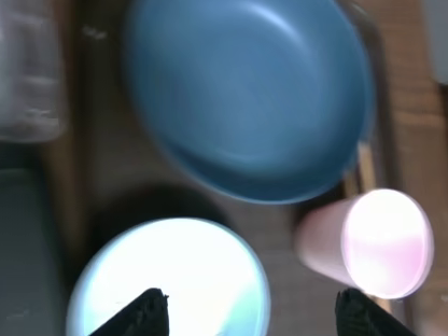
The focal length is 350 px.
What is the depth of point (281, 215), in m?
0.311
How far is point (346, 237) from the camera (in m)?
0.236
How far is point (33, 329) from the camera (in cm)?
22.9
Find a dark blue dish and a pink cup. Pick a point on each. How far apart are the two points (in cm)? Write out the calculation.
Dark blue dish: at (249, 73), depth: about 31.3 cm
Pink cup: at (351, 226), depth: about 24.0 cm
Gap in the image plane: about 14.6 cm
Depth gap = 31.3 - 24.0 = 7.3 cm
Total distance = sqrt(gap in the image plane^2 + depth gap^2) = sqrt(14.6^2 + 7.3^2) = 16.3 cm
